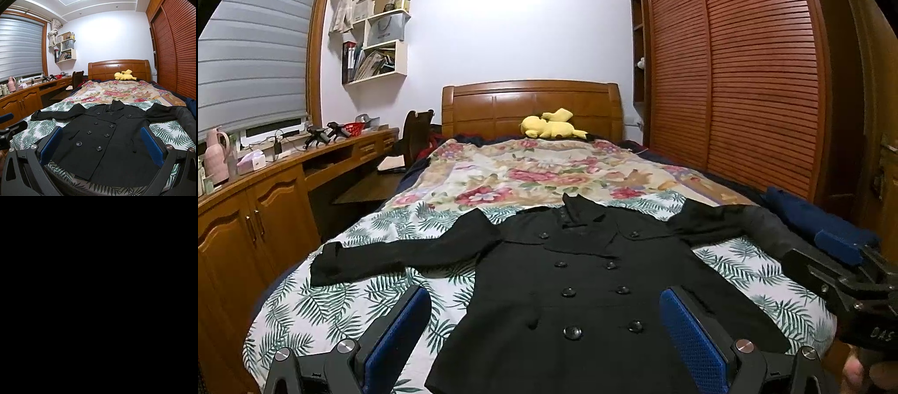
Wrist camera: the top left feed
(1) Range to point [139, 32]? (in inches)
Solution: 62 inches
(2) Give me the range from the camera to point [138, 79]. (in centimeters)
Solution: 164 centimeters
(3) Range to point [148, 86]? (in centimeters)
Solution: 132 centimeters
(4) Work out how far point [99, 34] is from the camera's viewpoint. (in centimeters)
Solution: 182 centimeters
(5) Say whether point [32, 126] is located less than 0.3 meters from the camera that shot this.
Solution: No
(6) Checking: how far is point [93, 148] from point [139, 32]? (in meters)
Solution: 2.32 meters
